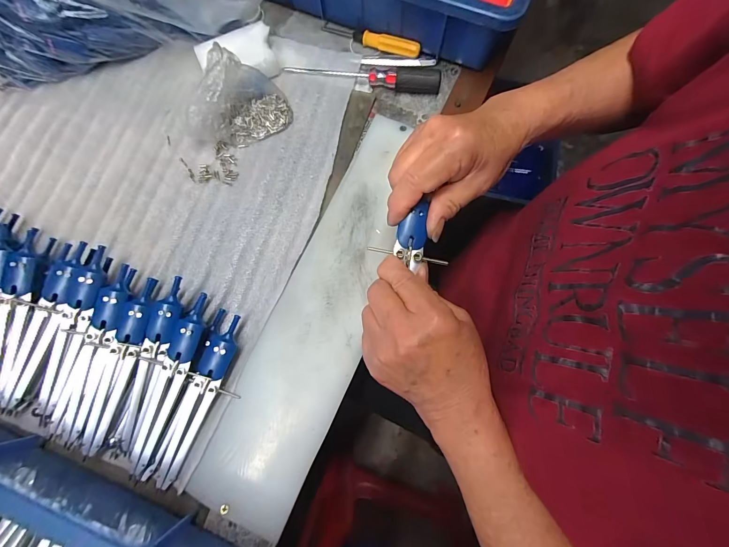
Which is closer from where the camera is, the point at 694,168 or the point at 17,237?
the point at 694,168

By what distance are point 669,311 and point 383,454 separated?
3.013 ft

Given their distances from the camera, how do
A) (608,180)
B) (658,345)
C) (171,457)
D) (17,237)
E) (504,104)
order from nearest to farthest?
(658,345) < (608,180) < (504,104) < (171,457) < (17,237)

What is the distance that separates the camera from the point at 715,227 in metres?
0.137

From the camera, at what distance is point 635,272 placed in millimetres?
158

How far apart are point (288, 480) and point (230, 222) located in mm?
244

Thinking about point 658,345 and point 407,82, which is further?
point 407,82

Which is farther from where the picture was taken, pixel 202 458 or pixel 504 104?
pixel 202 458

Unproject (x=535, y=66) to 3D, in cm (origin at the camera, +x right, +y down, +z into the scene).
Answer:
(65.0, -78.5, 121.9)

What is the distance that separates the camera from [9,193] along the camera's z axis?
333mm

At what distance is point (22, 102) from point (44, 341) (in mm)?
287

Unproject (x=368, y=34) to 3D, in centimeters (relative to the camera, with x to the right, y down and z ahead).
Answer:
(0.5, -27.9, 37.5)

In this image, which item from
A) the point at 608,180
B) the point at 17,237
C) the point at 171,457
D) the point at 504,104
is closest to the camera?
the point at 608,180

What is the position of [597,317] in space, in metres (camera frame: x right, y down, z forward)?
(0.124, 0.023, 0.171)

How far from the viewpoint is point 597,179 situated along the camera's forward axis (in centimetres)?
20.4

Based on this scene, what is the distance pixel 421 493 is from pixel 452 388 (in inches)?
30.84

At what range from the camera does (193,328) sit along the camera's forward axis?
0.882 feet

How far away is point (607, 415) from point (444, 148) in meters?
0.168

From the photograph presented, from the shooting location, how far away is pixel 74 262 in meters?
0.287

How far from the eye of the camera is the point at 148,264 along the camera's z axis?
1.036 ft

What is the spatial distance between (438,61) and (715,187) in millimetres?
322

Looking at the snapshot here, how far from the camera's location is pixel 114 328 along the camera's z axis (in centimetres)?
27.2

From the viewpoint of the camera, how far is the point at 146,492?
0.266 m
